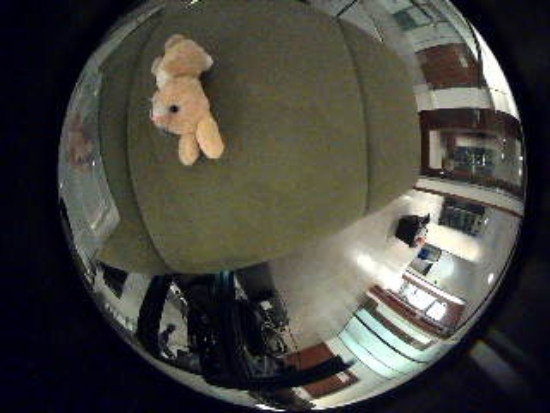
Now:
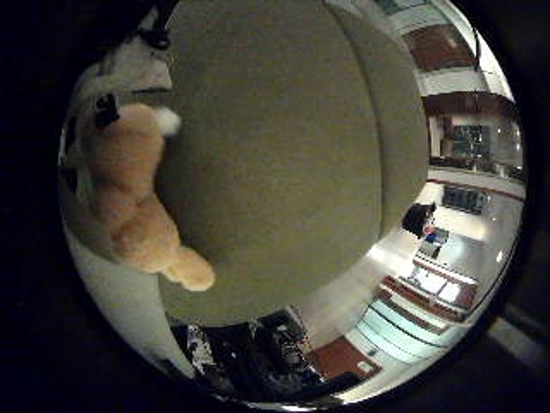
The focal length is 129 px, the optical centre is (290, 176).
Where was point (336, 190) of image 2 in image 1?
[325, 146]
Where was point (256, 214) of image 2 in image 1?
[269, 144]
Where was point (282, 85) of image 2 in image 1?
[297, 74]
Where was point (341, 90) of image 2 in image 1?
[336, 84]
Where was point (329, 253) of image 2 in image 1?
[317, 201]
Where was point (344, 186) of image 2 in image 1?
[332, 147]
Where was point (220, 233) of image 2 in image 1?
[242, 151]
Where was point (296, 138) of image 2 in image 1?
[302, 105]
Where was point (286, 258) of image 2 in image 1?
[283, 190]
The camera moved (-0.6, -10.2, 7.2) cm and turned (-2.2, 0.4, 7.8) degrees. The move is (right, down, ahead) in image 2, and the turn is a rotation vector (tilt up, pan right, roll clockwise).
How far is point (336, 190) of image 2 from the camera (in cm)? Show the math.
In image 1: (325, 146)
Lens distortion: small
Corrected for the turn = (325, 146) rotated by (2.2, -0.4, -7.8) degrees = (320, 136)
Parallax in y = 136 - 190 = -54 px
Pixels from centre = 136 - 176 = -40 px
Depth = (focal length * move down - pixels from centre * move ahead) / parallax = (129 * (-10.2) - (-40) * 7.2) / (-54) = (-1315.8 - (-288)) / (-54) = -1027.8 / (-54) = 19.0 cm
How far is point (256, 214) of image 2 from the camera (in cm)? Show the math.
In image 1: (269, 144)
Lens distortion: small
Corrected for the turn = (269, 144) rotated by (2.2, -0.4, -7.8) degrees = (263, 142)
Parallax in y = 142 - 214 = -72 px
Pixels from centre = 142 - 176 = -34 px
Depth = (focal length * move down - pixels from centre * move ahead) / parallax = (129 * (-10.2) - (-34) * 7.2) / (-72) = (-1315.8 - (-244.8)) / (-72) = -1071 / (-72) = 14.9 cm
